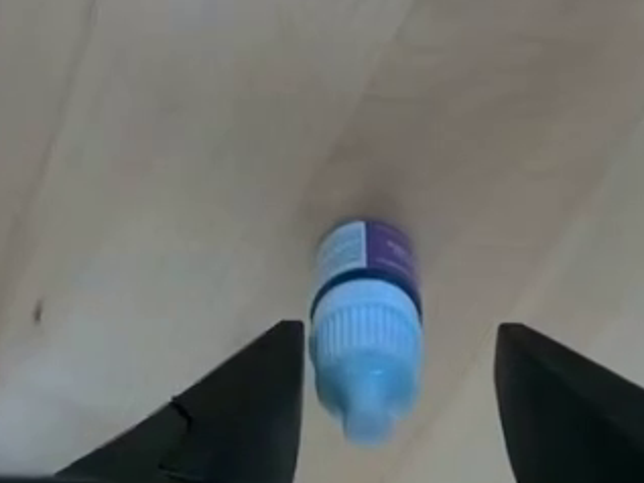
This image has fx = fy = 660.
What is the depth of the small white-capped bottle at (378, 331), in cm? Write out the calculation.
Actual size ≈ 1.7 cm
Edge pixels: (311, 331), (421, 331)
Size in the image = 421 - 311 = 110 px
Depth = focal length × actual size / size in the image = 660 × 1.7 / 110 = 10.2 cm
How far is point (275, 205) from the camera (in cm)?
12.6
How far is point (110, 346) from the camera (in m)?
0.14
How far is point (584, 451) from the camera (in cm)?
7.5
